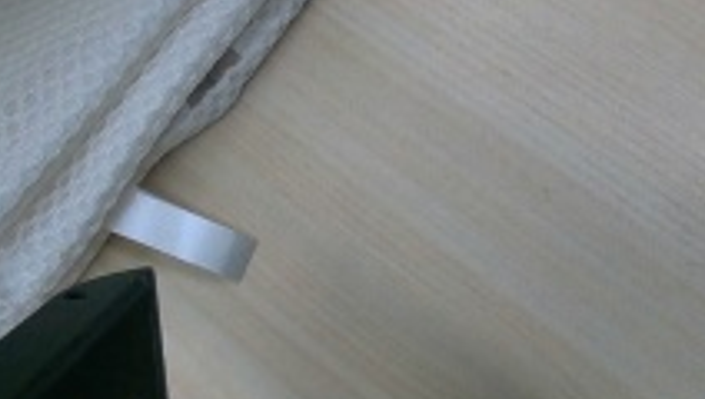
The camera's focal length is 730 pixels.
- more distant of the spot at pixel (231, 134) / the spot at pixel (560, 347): the spot at pixel (231, 134)
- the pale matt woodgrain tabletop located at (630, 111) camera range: 0.156 m
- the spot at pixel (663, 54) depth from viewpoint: 0.158 m
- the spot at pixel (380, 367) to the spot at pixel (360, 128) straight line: 0.054 m
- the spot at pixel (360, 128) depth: 0.166 m
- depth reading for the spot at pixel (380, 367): 0.151 m
